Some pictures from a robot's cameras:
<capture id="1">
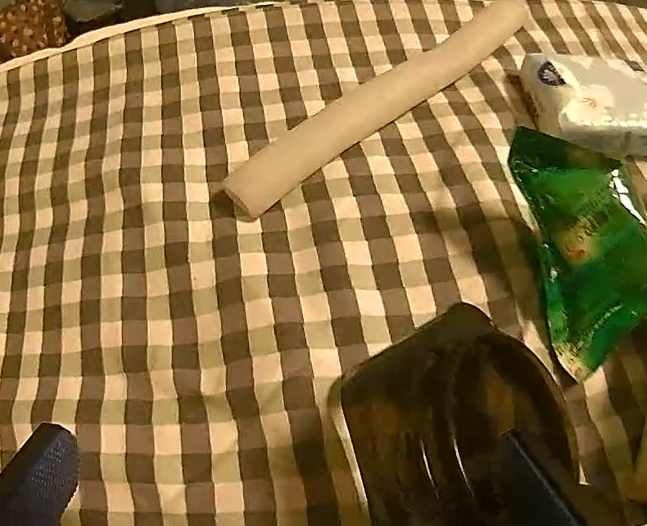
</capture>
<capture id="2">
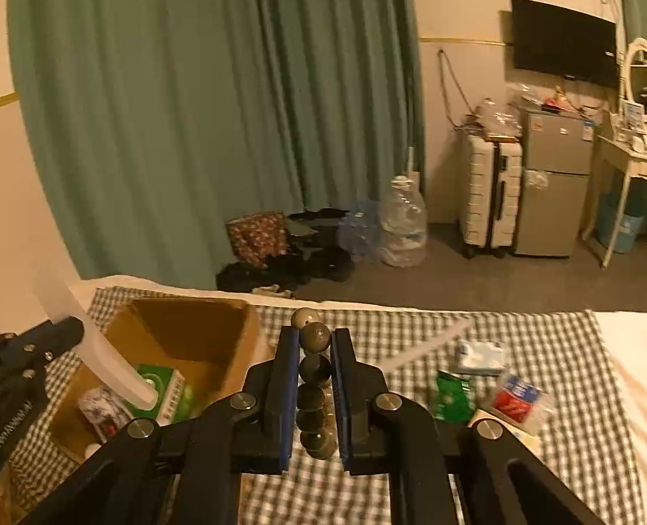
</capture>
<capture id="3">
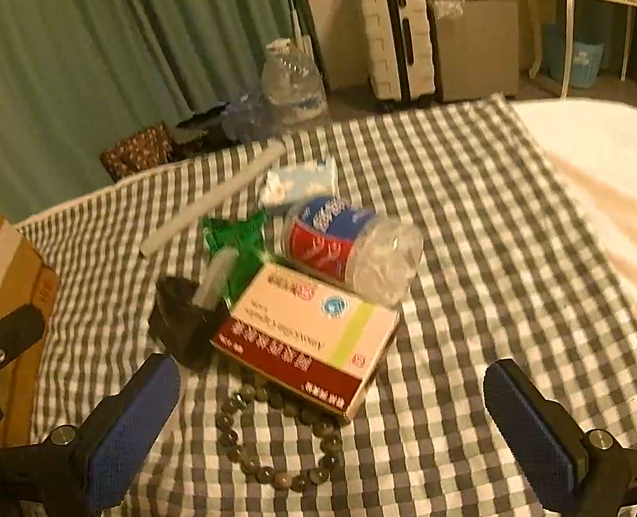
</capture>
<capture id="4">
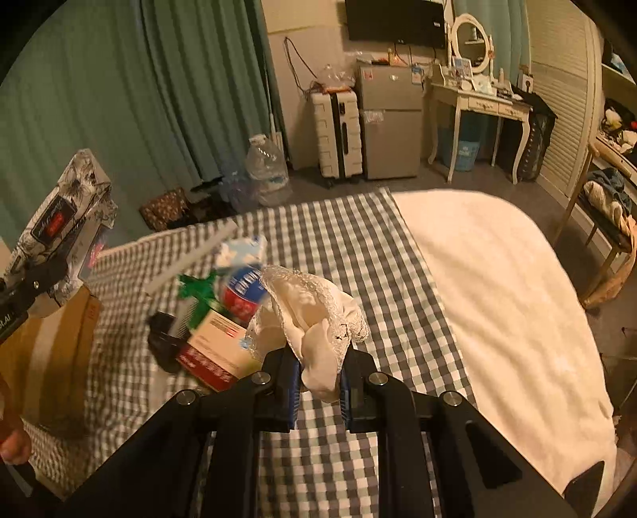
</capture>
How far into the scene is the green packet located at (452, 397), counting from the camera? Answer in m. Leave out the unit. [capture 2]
0.378

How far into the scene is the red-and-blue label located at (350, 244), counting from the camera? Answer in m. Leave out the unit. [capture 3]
0.223

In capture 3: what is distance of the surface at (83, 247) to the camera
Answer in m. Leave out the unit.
0.379

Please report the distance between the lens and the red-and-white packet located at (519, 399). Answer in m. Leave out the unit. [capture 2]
0.325

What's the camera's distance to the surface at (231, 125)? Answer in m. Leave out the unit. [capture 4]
1.562

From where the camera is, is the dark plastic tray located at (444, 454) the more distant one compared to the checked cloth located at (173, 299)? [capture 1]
No.

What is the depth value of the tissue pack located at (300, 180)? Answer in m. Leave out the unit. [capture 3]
0.321

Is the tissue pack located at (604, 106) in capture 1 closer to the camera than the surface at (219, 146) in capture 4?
Yes.

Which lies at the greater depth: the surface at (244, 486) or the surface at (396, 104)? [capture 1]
surface at (396, 104)

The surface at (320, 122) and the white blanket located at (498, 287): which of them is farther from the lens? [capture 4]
surface at (320, 122)

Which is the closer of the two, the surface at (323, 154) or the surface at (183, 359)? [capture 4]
surface at (183, 359)

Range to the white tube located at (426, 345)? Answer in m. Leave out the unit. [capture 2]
0.475

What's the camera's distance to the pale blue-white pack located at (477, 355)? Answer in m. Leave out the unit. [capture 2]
0.428

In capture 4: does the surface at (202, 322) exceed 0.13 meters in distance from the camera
Yes.

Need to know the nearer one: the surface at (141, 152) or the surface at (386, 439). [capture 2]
surface at (386, 439)

